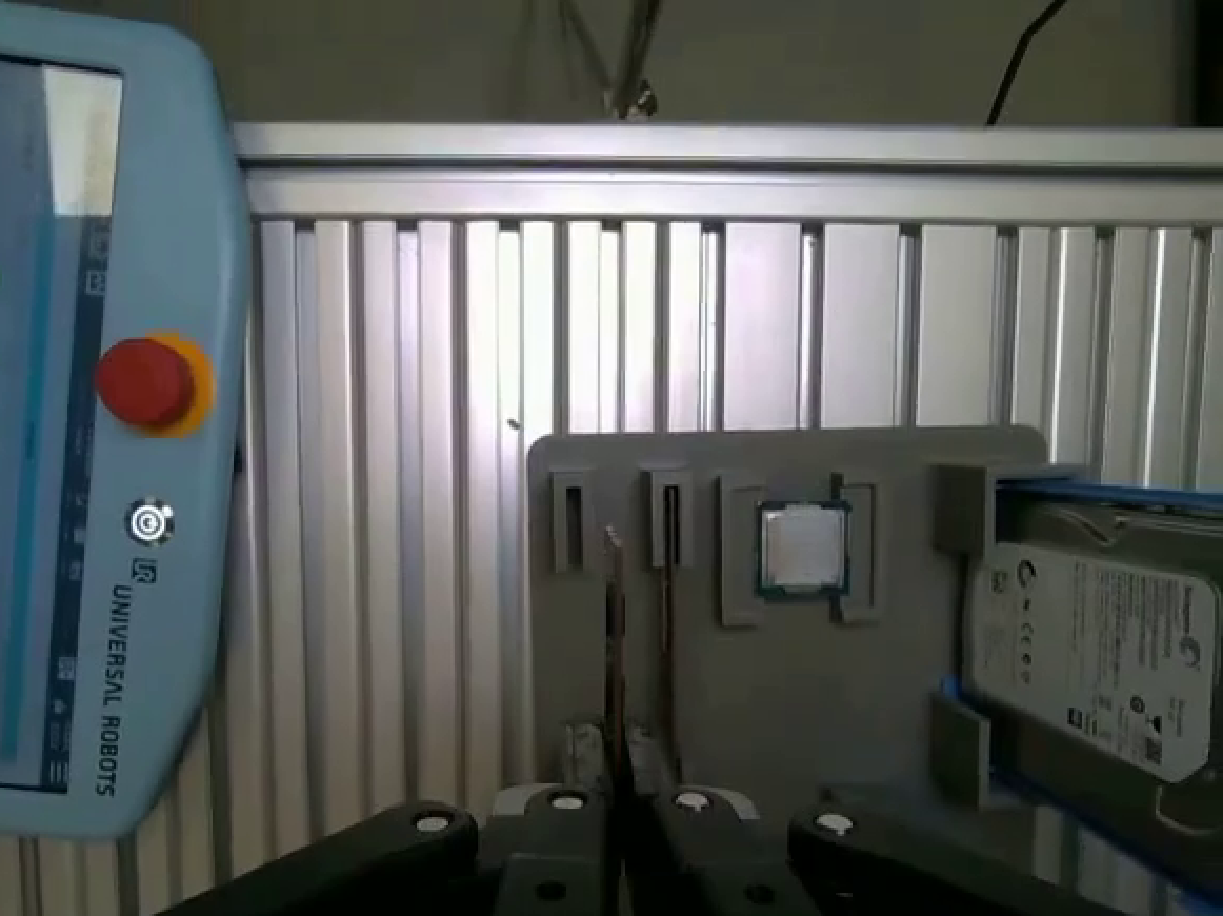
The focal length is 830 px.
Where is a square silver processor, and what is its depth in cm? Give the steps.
Position in the image: (805, 535)
Endpoints: (803, 504), (803, 594)
Size in the image = 594 − 504 = 90 px
Real size ≈ 3.5 cm
Depth = focal length × real size ÷ size in the image = 830 × 3.5 ÷ 90 = 32.3 cm
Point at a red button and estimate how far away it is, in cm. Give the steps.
Position in the image: (144, 380)
Endpoints: (145, 340), (145, 426)
Size in the image = 426 − 340 = 86 px
Real size ≈ 2.9 cm
Depth = focal length × real size ÷ size in the image = 830 × 2.9 ÷ 86 = 28.0 cm
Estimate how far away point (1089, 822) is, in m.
0.261
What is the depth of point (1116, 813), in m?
0.249
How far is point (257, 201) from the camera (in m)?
0.320
